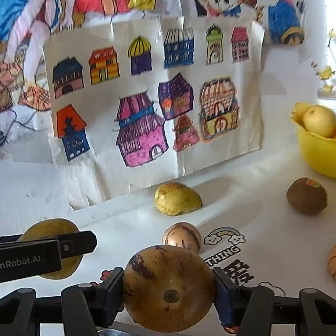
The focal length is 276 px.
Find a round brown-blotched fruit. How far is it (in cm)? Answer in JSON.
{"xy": [169, 288], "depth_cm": 11.2}
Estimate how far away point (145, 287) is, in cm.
11.4
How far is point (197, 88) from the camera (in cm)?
40.3
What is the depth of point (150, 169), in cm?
43.6
